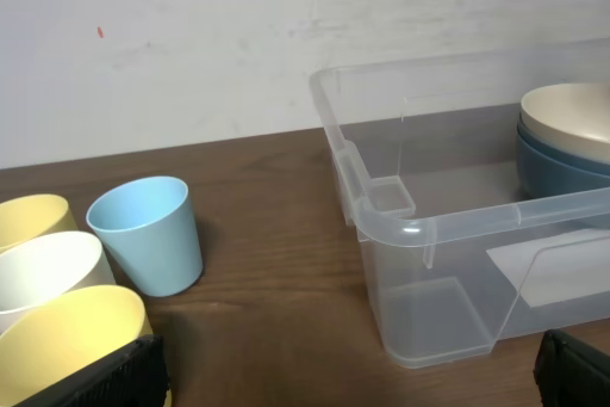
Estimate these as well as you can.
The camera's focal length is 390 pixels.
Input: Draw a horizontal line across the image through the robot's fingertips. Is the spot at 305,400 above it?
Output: no
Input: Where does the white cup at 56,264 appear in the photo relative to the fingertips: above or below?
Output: above
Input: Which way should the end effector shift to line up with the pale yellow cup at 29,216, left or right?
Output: left
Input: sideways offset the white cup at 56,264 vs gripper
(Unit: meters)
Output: left 0.211 m
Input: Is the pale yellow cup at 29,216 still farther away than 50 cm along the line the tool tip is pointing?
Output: no
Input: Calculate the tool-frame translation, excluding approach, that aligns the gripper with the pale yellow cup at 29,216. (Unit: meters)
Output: left 0.264 m and down 0.070 m
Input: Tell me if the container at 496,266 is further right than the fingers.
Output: yes
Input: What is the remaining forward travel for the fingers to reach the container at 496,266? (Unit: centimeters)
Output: approx. 10.6 cm
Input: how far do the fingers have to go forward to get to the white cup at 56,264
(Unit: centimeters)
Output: approx. 16.7 cm
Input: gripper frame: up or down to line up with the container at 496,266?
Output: down
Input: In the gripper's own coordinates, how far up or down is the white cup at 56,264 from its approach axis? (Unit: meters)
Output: down 0.084 m
